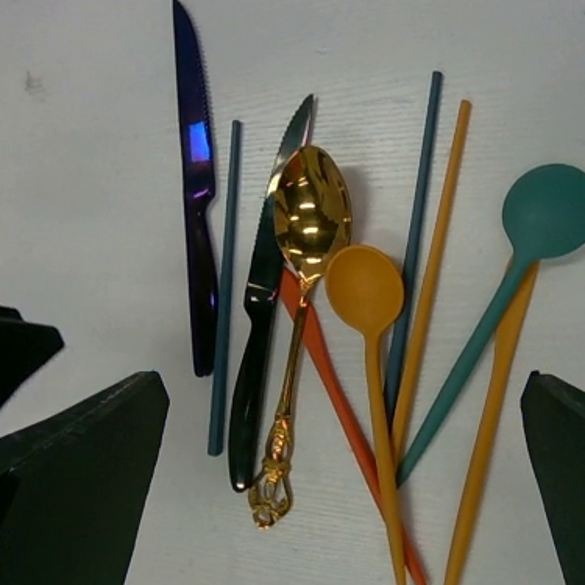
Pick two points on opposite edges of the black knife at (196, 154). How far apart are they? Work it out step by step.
Actual size ≈ 19.9 cm
Edge pixels: (189, 18), (209, 373)
Apparent size = √((209 − 189)² + (373 − 18)²) = 356 px
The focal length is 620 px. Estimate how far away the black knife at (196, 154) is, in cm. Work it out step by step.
Distance from the camera = focal length × actual size ÷ apparent size = 620 × 19.9 ÷ 356 = 34.7 cm
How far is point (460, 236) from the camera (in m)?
0.293
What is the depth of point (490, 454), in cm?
29.0
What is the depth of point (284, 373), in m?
0.326
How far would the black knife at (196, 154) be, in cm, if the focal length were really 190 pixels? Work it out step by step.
Distance from the camera = focal length × actual size ÷ apparent size = 190 × 19.9 ÷ 356 = 10.6 cm
